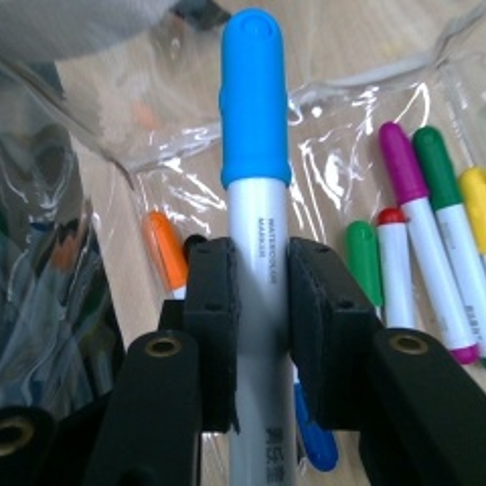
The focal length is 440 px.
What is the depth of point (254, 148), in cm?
11.7
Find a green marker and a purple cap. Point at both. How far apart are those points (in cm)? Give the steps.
Green marker: at (436, 165), depth ≈ 23.4 cm
Purple cap: at (403, 167), depth ≈ 23.6 cm
Difference across the image ≈ 1.7 cm
Depth difference = 23.6 − 23.4 = 0.2 cm
Total distance = √(difference across the image² + depth difference²) = √(1.7² + 0.2²) = 1.7 cm
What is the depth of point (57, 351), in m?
0.288
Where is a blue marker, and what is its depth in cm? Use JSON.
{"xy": [254, 96], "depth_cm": 12.0}
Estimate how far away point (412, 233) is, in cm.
23.5
